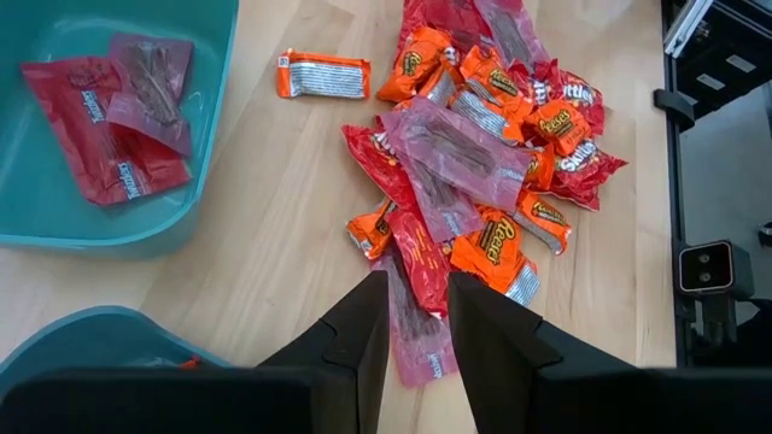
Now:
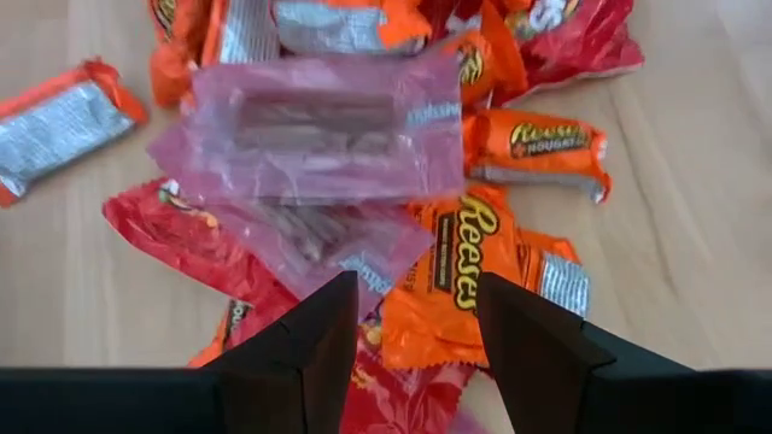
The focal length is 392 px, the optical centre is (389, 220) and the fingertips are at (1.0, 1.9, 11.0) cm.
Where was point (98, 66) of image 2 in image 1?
[366, 65]
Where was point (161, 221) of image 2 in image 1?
[368, 149]
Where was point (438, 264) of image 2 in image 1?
[482, 238]
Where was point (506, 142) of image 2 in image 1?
[530, 205]
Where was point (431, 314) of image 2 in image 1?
[474, 254]
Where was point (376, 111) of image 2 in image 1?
[487, 159]
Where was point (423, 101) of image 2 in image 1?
[509, 167]
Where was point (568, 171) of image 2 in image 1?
[551, 233]
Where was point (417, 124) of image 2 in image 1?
[502, 175]
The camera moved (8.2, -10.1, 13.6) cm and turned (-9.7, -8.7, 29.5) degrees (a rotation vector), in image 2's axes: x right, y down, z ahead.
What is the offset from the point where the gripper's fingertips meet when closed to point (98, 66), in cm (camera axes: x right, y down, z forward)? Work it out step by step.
Match in image 1: (366, 65)
Lens distortion: small
With the camera's turn undone = (366, 65) rotated by (9.7, 8.7, -29.5) degrees = (328, 7)
Parallax in x = 328 - 98 = 230 px
Pixels from centre = 328 - 389 = -61 px
Depth = (focal length × move right - pixels from centre × move ahead) / parallax = (392 × 8.2 - (-61) × 13.6) / 230 = (3214.4 - (-829.6)) / 230 = 4044 / 230 = 17.6 cm
Right of the camera ≈ -13.3 cm
Down from the camera ≈ -7.0 cm
From the fingertips = (right, down, depth) - fingertips = (-13.3, -7.0, 17.6) - (1.0, 1.9, 11.0) = (-14.3, -8.9, 6.6) cm
Between the fingers? no
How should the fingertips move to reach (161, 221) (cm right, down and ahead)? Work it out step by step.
Match in image 1: (368, 149)
Lens distortion: small
With the camera's turn undone = (368, 149) rotated by (9.7, 8.7, -29.5) degrees = (375, 86)
Parallax in x = 375 - 161 = 214 px
Pixels from centre = 375 - 389 = -14 px
Depth = (focal length × move right - pixels from centre × move ahead) / parallax = (392 × 8.2 - (-14) × 13.6) / 214 = (3214.4 - (-190.4)) / 214 = 3404.8 / 214 = 15.9 cm
Right of the camera = (x - centre x) × depth / focal length = (161 - 389) × 15.9 / 392 = -9.2 cm
Down from the camera = (y - centre y) × depth / focal length = (221 - 220) × 15.9 / 392 = 0.0 cm
From the fingertips = (right, down, depth) - fingertips = (-9.2, 0.0, 15.9) - (1.0, 1.9, 11.0) = (-10.2, -1.9, 4.9) cm
Between the fingers? no
